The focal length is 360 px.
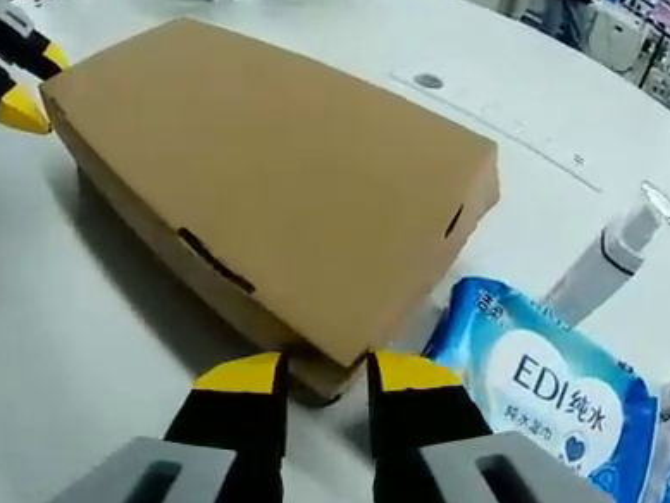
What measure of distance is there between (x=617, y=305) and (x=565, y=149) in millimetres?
214

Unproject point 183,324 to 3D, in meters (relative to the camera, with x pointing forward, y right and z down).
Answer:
(0.202, -0.090, 0.046)

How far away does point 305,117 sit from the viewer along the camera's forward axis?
0.568 feet

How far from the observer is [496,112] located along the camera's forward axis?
38.4 cm

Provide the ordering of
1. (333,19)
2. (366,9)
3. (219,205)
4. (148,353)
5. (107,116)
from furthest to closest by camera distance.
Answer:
(366,9), (333,19), (148,353), (107,116), (219,205)

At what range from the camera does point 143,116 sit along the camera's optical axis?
0.543 ft

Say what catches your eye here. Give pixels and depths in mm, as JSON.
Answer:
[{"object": "white pump bottle", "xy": [608, 254], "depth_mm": 157}]

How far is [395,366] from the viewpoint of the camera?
0.105 metres

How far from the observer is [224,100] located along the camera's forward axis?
0.586 feet

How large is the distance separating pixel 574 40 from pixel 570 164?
2484mm

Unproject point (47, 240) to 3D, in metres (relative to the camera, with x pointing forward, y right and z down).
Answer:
(0.218, -0.223, 0.001)

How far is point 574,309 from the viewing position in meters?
0.190

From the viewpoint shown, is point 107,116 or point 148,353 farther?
point 148,353

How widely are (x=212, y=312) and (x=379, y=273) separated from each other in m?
0.126

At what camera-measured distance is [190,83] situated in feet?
0.617

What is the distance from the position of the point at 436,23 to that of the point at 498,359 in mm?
650

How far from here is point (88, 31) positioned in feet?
1.525

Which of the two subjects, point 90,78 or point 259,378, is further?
point 90,78
